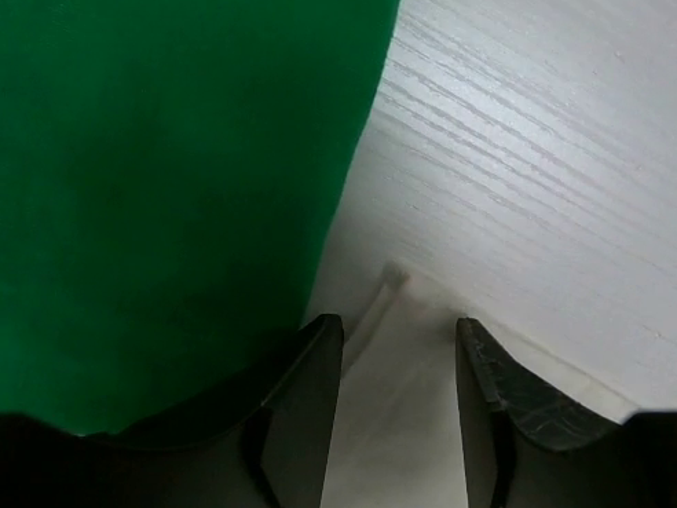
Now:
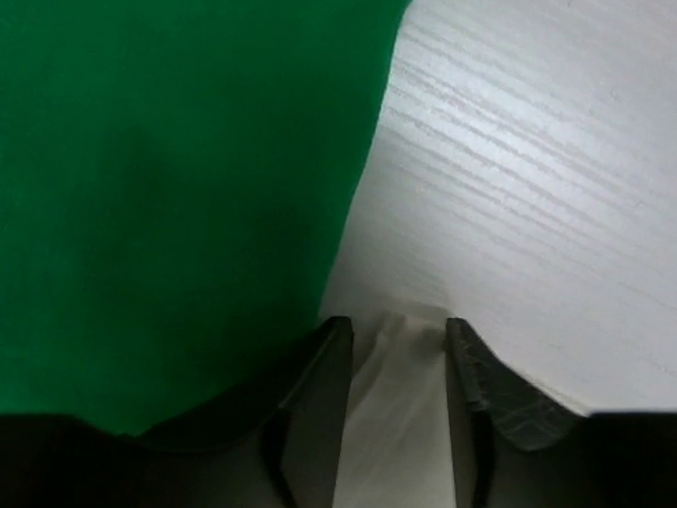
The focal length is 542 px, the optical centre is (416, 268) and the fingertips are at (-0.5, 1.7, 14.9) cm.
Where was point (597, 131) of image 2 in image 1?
[600, 92]
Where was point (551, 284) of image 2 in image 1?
[549, 245]
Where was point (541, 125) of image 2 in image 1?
[544, 84]
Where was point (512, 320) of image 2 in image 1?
[508, 280]
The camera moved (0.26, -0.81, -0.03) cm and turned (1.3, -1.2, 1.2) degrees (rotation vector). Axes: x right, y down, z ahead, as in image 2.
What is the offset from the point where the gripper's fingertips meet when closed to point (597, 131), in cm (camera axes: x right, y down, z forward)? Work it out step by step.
Match in image 1: (600, 92)
Lens distortion: small
Corrected for the turn = (600, 92) rotated by (-1.3, 1.2, -1.2) degrees = (608, 100)
Shift in y = 100 − 131 = -31 px
Pixels from centre = 100 − 268 = -168 px
Depth = (focal length × move down − pixels from centre × move ahead) / shift = (542 × (-0.81) − (-168) × (-0.03)) / (-31) = (-439.02 − 5.04) / (-31) = -444.06 / (-31) = 14.3 cm
Right of the camera = (x − centre x) × depth / focal length = (597 − 416) × 14.3 / 542 = 4.8 cm
Down from the camera = (y − centre y) × depth / focal length = (131 − 268) × 14.3 / 542 = -3.6 cm
Offset = (right, down, depth) − fingertips = (4.8, -3.6, 14.3) − (-0.5, 1.7, 14.9) = (5.3, -5.3, -0.6) cm
Would the fingertips close on that exact spot? no
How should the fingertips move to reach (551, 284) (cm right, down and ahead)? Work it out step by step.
Match in image 1: (549, 245)
Lens distortion: small
Corrected for the turn = (549, 245) rotated by (-1.3, 1.2, -1.2) degrees = (561, 254)
Shift in y = 254 − 284 = -30 px
Pixels from centre = 254 − 268 = -14 px
Depth = (focal length × move down − pixels from centre × move ahead) / shift = (542 × (-0.81) − (-14) × (-0.03)) / (-30) = (-439.02 − 0.42) / (-30) = -439.44 / (-30) = 14.6 cm
Right of the camera = (x − centre x) × depth / focal length = (551 − 416) × 14.6 / 542 = 3.6 cm
Down from the camera = (y − centre y) × depth / focal length = (284 − 268) × 14.6 / 542 = 0.4 cm
Offset = (right, down, depth) − fingertips = (3.6, 0.4, 14.6) − (-0.5, 1.7, 14.9) = (4.1, -1.3, -0.3) cm
Would the fingertips close on that exact spot? maybe
